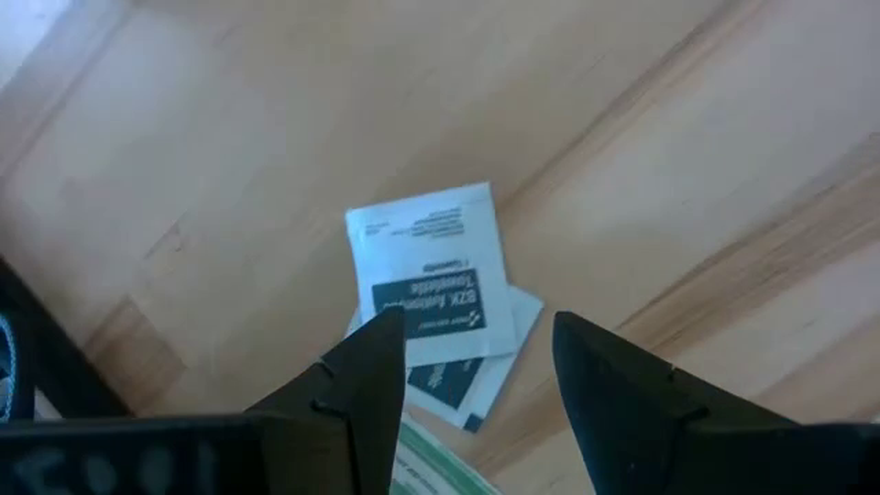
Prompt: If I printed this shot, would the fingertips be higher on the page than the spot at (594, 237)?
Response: No

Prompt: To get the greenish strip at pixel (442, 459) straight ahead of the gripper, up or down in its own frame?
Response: Down

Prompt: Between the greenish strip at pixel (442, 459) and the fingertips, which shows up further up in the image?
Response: The fingertips

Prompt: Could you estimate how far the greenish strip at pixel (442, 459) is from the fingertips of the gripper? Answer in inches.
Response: 3.0 inches

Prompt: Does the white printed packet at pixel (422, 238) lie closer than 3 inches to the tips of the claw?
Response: Yes

